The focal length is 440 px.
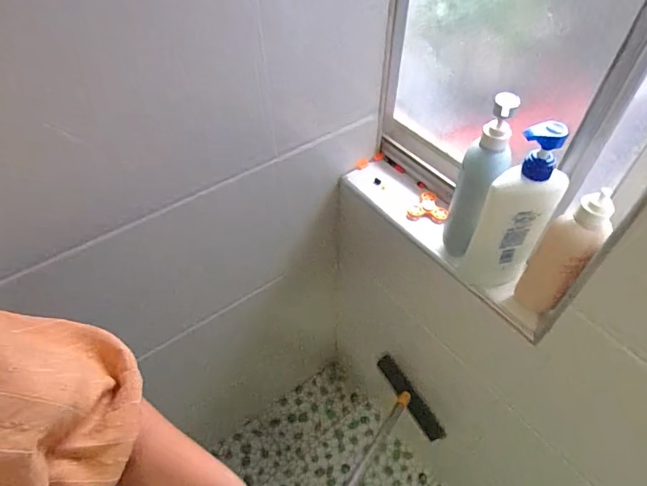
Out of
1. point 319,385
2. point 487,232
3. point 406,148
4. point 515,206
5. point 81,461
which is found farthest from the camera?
point 319,385

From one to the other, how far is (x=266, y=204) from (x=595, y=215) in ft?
1.711

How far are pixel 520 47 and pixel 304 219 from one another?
55.8 cm

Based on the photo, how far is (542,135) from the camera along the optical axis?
485 millimetres

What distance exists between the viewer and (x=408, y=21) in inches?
30.70

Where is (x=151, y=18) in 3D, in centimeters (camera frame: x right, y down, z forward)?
(-17.9, -23.4, 48.2)

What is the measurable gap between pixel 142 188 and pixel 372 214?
1.450 ft

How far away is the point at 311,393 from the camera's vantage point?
53.35 inches

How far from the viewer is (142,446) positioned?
37.4cm

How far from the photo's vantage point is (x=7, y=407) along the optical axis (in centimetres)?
24.8

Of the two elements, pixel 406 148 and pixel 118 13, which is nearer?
pixel 118 13

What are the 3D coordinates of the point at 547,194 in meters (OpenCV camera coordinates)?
(0.275, -0.060, 0.523)

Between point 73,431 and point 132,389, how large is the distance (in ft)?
0.158

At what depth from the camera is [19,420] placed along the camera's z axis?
0.832 ft

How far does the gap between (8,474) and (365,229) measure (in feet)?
2.405

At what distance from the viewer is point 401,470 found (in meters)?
1.200

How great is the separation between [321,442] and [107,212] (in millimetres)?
954

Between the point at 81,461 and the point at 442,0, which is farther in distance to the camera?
the point at 442,0

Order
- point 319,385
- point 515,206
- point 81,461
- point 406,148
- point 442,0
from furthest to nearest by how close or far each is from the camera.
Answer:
point 319,385, point 406,148, point 442,0, point 515,206, point 81,461

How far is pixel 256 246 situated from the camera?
0.854 meters

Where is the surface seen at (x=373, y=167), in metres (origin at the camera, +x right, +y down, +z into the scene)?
(0.100, -0.147, 0.863)

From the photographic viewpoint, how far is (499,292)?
656 millimetres
